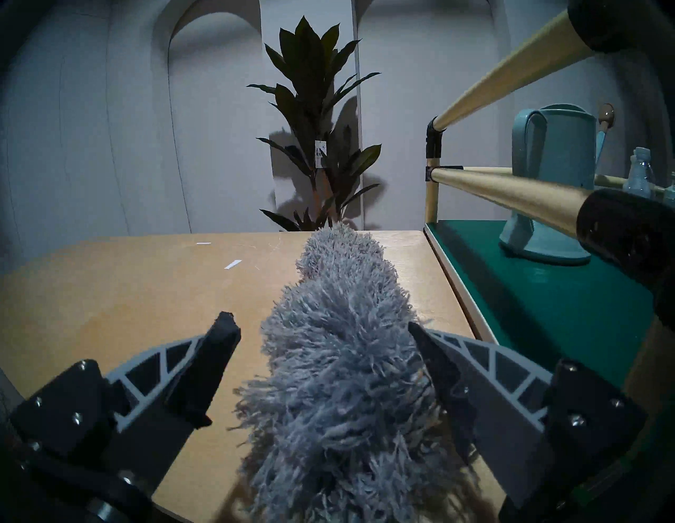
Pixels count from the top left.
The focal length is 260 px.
Q1. What's the z-distance of the duster @ (340,350) from the camera, in inches?
A1. Roughly 5.4 inches

Q2. What's the camera's distance to the surface at (367,171), in inches?
A2. Roughly 60.2 inches

Q3. Nearer to camera: the surface at (395,48), or the surface at (97,307)?
A3. The surface at (97,307)

Q4. Is the surface at (487,132) more than 20 inches from where the picture was taken?
A4. Yes

Q5. Which is the more faraway one, the surface at (445,299) or the surface at (406,501)?
A5. The surface at (445,299)

Q6. How much is the distance from the surface at (395,48) to the surface at (97,307), in inches?
A6. Roughly 67.3 inches

Q7. What's the distance to the surface at (525,229) from the camera position, in inches?
A7. Roughly 13.1 inches

